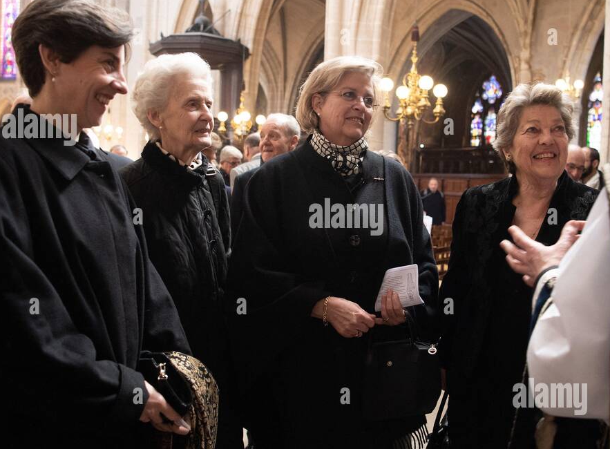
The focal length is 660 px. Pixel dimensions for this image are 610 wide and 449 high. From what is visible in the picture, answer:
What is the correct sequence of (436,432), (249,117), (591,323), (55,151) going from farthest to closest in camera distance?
(249,117) → (436,432) → (55,151) → (591,323)

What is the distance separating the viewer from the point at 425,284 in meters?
2.29

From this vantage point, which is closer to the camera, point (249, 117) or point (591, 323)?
point (591, 323)

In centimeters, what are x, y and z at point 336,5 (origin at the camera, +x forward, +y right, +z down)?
(1205, 58, -393)

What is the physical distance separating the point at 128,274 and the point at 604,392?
1.11 meters

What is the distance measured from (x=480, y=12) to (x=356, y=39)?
6.18 metres

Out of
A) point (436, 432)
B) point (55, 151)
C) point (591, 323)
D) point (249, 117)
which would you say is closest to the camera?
point (591, 323)

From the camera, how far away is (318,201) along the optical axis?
223cm

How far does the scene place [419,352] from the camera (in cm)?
212

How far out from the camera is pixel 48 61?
1.59m

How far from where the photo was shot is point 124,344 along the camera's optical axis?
155 cm

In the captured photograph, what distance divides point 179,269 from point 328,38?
34.8ft

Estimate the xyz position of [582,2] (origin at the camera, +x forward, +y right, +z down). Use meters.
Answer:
(13.72, 5.80, -4.64)

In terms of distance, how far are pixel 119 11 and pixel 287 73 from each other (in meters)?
22.6

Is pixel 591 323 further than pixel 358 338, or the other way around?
pixel 358 338

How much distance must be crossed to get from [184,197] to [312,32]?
21.9 metres

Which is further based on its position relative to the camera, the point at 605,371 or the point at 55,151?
the point at 55,151

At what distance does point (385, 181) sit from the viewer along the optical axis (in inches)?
90.7

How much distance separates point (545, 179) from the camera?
216cm

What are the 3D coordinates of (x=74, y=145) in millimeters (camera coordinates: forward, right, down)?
(1629, -548, -187)

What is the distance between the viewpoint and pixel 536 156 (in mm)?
2168

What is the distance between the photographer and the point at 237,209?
243 centimetres

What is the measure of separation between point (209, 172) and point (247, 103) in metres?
13.5
